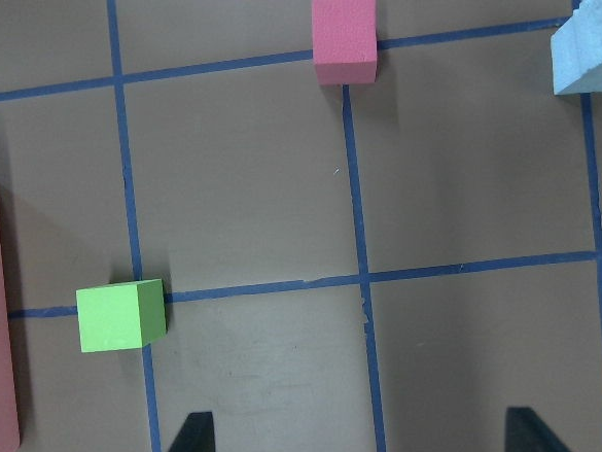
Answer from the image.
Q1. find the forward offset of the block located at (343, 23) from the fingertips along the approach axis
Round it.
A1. 30 centimetres

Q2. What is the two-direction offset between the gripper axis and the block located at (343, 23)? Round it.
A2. 1 centimetre to the right; 23 centimetres up

